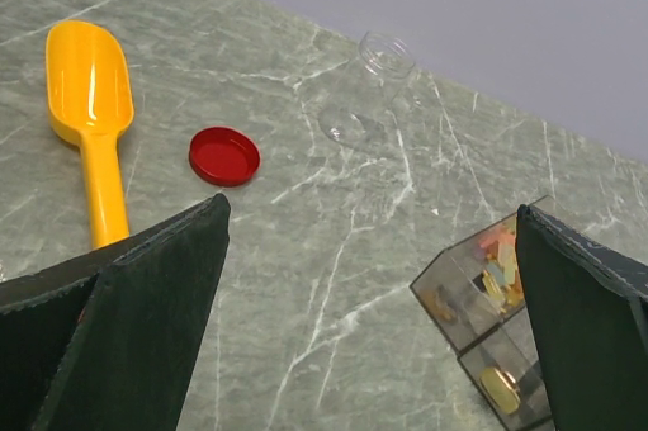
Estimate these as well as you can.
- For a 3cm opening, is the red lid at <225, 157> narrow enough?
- Nope
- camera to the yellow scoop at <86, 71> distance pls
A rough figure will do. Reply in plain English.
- Maybe 40cm.
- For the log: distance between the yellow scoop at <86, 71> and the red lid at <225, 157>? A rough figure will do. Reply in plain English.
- Around 14cm, point to point.
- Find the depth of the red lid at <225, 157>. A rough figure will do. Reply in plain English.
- Roughly 47cm from the viewpoint.
